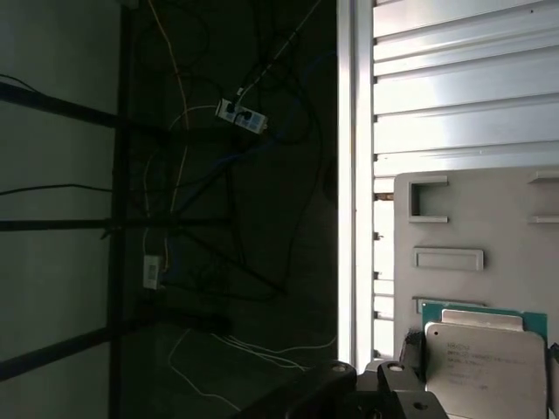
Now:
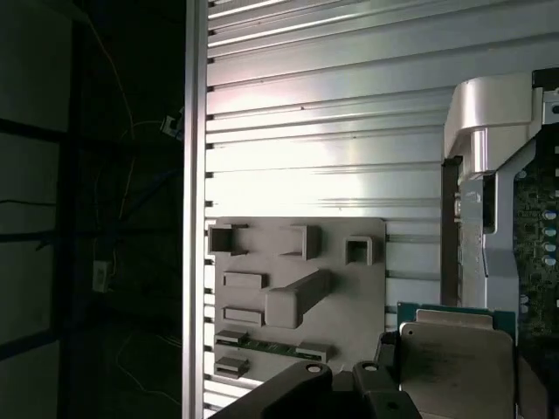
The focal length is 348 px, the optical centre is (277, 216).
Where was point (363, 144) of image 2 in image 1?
out of view
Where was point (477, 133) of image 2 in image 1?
out of view
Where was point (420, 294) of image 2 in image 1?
out of view
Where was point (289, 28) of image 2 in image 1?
out of view
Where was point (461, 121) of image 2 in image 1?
out of view
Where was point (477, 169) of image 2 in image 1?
out of view
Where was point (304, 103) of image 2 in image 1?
out of view
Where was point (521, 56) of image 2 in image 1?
out of view
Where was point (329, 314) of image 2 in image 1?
out of view
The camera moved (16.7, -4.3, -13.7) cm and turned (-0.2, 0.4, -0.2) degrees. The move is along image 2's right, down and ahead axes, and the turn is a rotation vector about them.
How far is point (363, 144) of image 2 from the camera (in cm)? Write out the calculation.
Same point in image 1: out of view, so can't triangulate
Estimated depth: about 34.3 cm
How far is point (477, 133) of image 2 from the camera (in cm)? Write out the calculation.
Same point in image 1: out of view, so can't triangulate
Estimated depth: about 19.3 cm
